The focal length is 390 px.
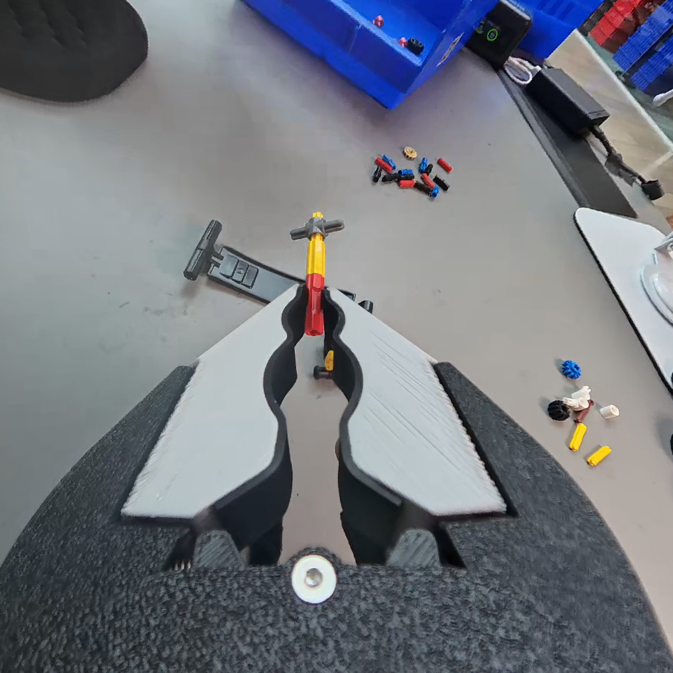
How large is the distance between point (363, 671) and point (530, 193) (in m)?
0.452

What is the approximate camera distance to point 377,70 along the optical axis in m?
0.344

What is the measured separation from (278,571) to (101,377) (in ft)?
0.484

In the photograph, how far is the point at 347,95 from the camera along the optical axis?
1.173 ft

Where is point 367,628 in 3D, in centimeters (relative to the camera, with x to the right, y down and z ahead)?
(0.4, 3.5, 4.8)

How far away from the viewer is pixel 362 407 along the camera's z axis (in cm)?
8.5

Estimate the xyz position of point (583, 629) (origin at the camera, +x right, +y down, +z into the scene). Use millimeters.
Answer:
(32, 38, 53)

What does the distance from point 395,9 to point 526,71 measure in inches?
8.00

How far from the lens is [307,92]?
33.4cm

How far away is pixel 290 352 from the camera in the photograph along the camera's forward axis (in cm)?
10.3

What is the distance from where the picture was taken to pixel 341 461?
0.249ft

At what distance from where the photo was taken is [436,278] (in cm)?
28.7

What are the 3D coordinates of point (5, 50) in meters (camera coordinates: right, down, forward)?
(-0.184, -0.158, 0.203)

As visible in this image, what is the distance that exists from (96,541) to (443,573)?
0.051m

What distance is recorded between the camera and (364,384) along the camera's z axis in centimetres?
9.1

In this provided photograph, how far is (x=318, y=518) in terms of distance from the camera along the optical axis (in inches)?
6.95
